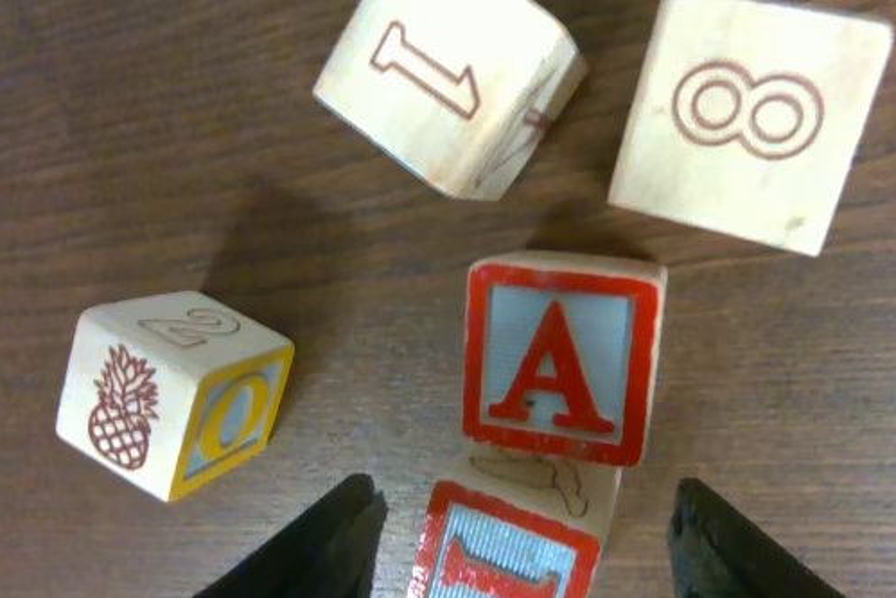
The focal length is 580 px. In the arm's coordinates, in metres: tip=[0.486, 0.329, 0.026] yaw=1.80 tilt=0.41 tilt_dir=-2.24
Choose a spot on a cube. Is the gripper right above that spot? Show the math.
Cube: pixel (559, 360)
Where the gripper would land: (519, 506)
Gap right in the picture ~ 0.007 m
Gap up in the picture ~ 0.025 m
Picture right, in the arm's axes = (cos(yaw), sin(yaw)) = (cos(1.80), sin(1.80)) = (-0.227, 0.974)
Picture up, in the arm's axes = (-sin(yaw), cos(yaw)) = (-0.974, -0.227)
Move = gap right * picture right + gap up * picture up = 0.007 * (-0.227, 0.974) + 0.025 * (-0.974, -0.227) = (-0.026, 0.001) m
New position = tip + move = (0.486, 0.329) + (-0.026, 0.001) = (0.460, 0.330) m
Length of the move = sqrt((-0.026)**2 + 0.001**2) = 0.026 m
Lined up (within 0.02 m)? 0.026 >= 0.02, so no
